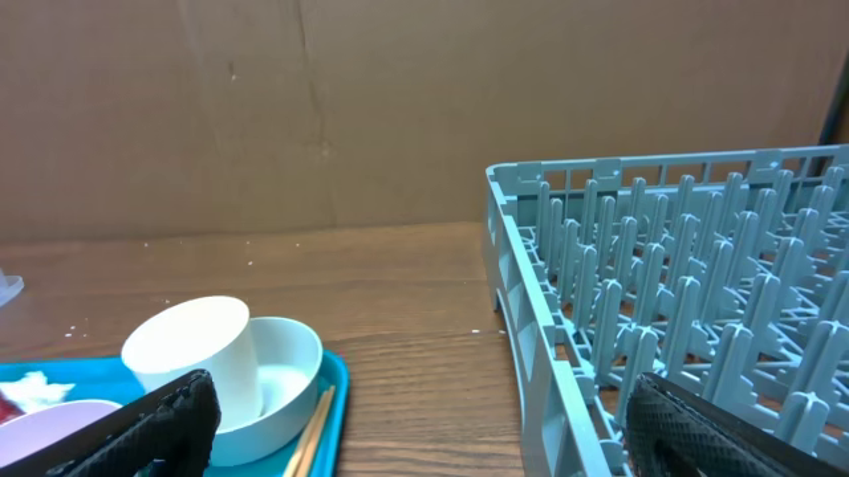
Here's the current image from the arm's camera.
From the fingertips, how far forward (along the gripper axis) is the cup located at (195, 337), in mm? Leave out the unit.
149

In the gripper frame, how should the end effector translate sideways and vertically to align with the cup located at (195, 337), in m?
left: 0.145, down: 0.101

